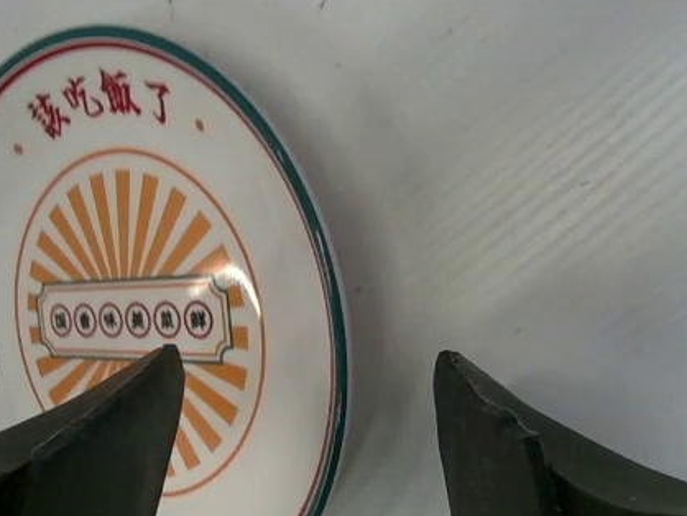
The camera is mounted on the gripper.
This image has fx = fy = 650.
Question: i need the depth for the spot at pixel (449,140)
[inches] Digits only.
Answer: 6.6

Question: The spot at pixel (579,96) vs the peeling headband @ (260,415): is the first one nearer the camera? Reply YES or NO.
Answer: No peeling headband in this image.

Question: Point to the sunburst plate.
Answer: (120,319)

